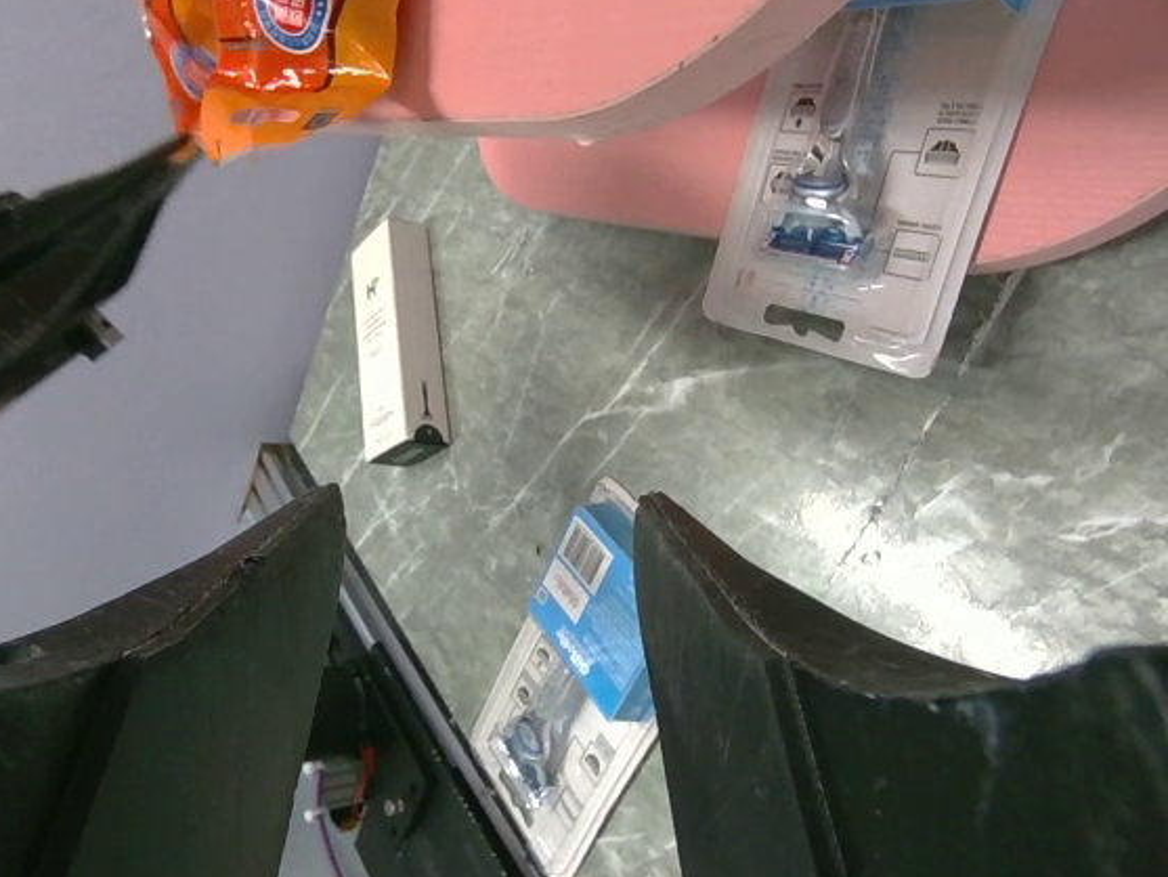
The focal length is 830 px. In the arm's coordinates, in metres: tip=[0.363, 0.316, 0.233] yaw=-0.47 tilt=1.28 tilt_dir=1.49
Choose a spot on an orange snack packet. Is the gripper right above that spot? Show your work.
Orange snack packet: pixel (271, 3)
Where the gripper would land: (1009, 543)
Offset right in the picture ~ -0.076 m
Offset up in the picture ~ 0.144 m
Picture right, in the arm's axes = (cos(yaw), sin(yaw)) = (cos(-0.47), sin(-0.47)) = (0.892, -0.453)
Picture up, in the arm's axes = (-sin(yaw), cos(yaw)) = (0.453, 0.892)
Move = offset right * picture right + offset up * picture up = -0.076 * (0.892, -0.453) + 0.144 * (0.453, 0.892) = (-0.003, 0.163) m
Target = tip + move = (0.363, 0.316) + (-0.003, 0.163) = (0.360, 0.479) m
Distance to move = sqrt((-0.003)**2 + 0.163**2) = 0.163 m
Lined up (within 0.02 m)? 0.163 >= 0.02, so no
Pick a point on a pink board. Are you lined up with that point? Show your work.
Pink board: pixel (1087, 175)
Where the gripper would land: (1009, 543)
Offset right in the picture ~ 0.048 m
Offset up in the picture ~ 0.106 m
Picture right, in the arm's axes = (cos(yaw), sin(yaw)) = (cos(-0.47), sin(-0.47)) = (0.892, -0.453)
Picture up, in the arm's axes = (-sin(yaw), cos(yaw)) = (0.453, 0.892)
Move = offset right * picture right + offset up * picture up = 0.048 * (0.892, -0.453) + 0.106 * (0.453, 0.892) = (0.091, 0.073) m
Target = tip + move = (0.363, 0.316) + (0.091, 0.073) = (0.454, 0.389) m
Distance to move = sqrt(0.091**2 + 0.073**2) = 0.117 m
Lined up (within 0.02 m)? 0.117 >= 0.02, so no
